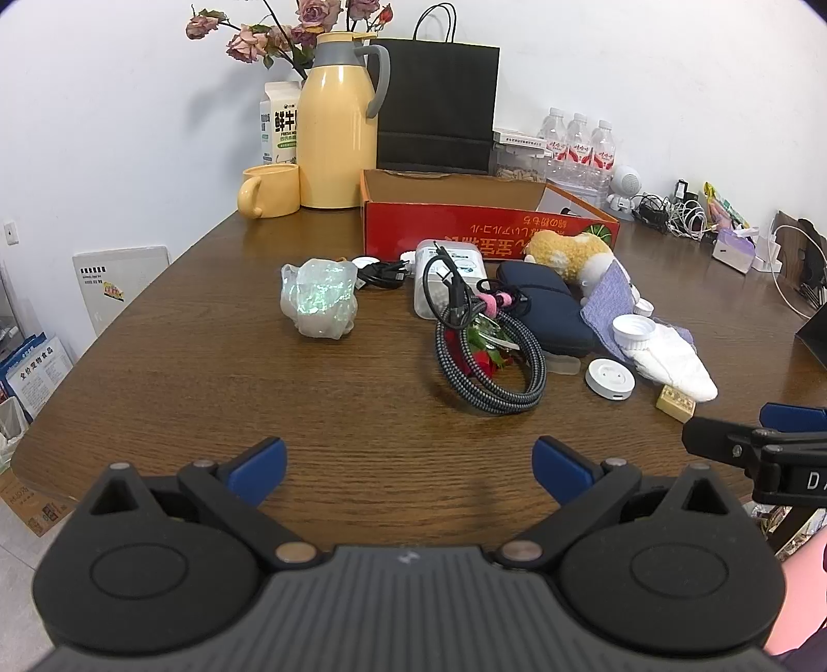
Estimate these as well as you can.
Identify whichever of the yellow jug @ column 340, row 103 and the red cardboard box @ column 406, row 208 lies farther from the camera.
yellow jug
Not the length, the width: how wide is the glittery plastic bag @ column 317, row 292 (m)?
0.056
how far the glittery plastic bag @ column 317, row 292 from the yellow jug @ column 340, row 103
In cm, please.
42.6
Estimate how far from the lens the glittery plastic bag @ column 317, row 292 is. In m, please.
0.271
